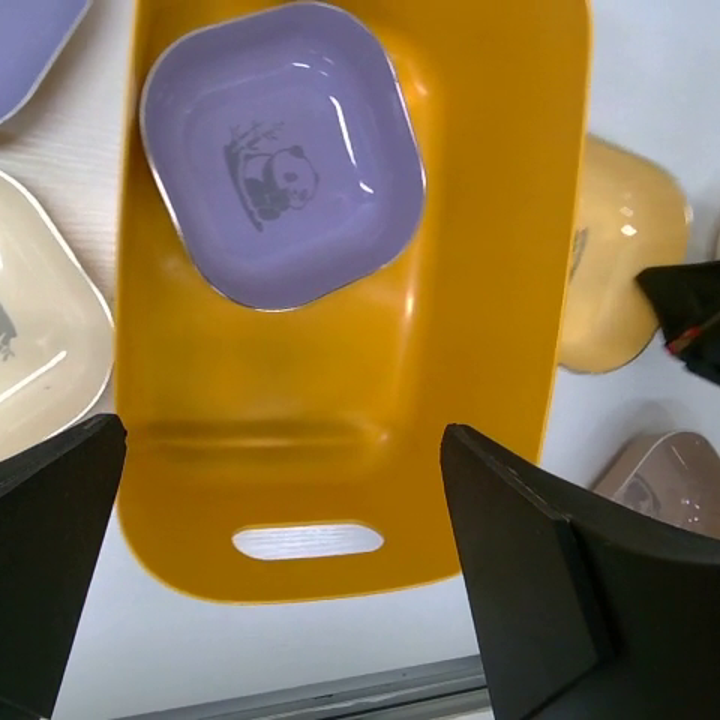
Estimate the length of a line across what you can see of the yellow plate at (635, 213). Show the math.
Actual span ≈ 14.5 cm
Edges: (614, 368), (641, 158)
Span in pixels = √((641 - 614)² + (368 - 158)²) = 212 px
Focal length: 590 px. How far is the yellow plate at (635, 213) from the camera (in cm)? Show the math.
Depth = focal length · actual span / span in pixels = 590 · 14.5 / 212 = 40.4 cm
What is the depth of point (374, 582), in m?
0.29
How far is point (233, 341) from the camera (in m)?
0.35
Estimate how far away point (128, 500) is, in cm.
25.2
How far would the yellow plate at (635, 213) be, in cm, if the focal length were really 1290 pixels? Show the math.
Depth = focal length · actual span / span in pixels = 1290 · 14.5 / 212 = 88.2 cm
